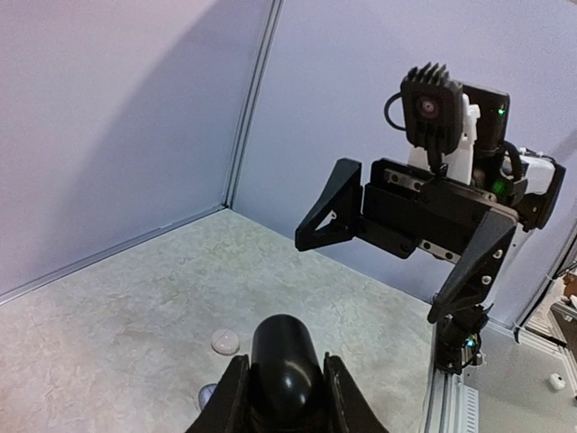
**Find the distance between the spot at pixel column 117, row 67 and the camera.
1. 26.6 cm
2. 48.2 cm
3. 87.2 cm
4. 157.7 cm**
2.

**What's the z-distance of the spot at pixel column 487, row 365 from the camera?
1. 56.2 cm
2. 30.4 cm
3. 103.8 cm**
1.

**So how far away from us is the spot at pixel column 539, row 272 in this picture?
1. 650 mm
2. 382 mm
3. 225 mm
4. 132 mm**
1.

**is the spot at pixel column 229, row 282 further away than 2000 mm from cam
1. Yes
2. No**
2.

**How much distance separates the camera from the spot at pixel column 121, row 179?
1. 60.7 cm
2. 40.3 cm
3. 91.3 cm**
1.

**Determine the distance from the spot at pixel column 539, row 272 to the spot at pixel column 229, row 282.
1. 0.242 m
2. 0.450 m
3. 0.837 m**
3.

